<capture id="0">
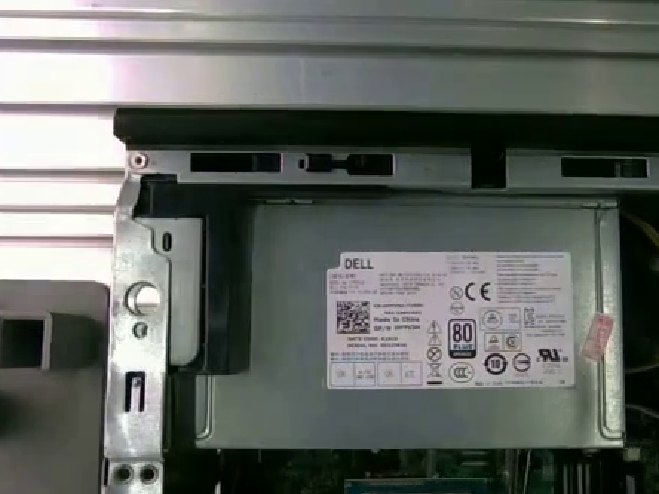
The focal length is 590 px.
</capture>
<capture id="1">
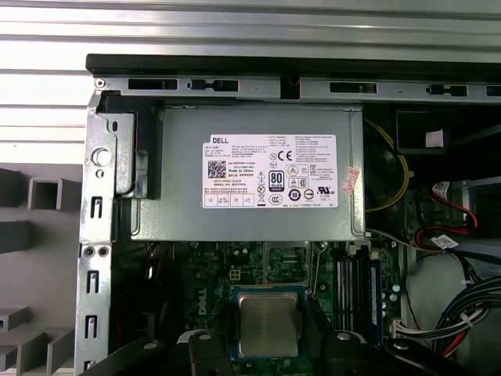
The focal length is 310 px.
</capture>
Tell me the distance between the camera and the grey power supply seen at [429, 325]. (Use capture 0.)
18.4 cm

